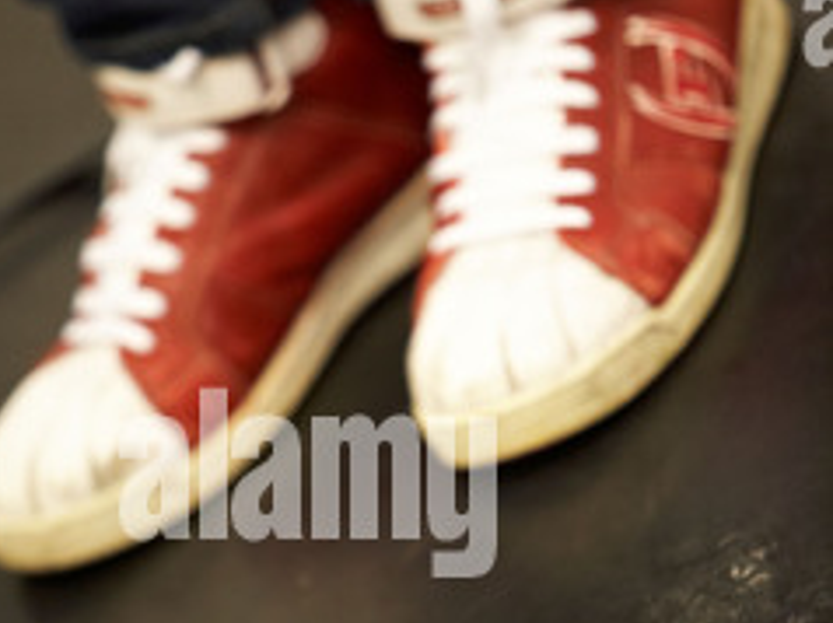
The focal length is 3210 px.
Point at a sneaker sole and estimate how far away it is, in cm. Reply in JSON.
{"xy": [677, 309], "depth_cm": 131.1}
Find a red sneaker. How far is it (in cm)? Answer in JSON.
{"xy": [572, 131], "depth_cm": 133.4}
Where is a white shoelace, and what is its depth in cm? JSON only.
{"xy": [509, 120], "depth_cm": 135.7}
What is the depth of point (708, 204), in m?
1.339
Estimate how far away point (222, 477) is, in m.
1.418
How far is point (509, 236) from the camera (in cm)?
131.9
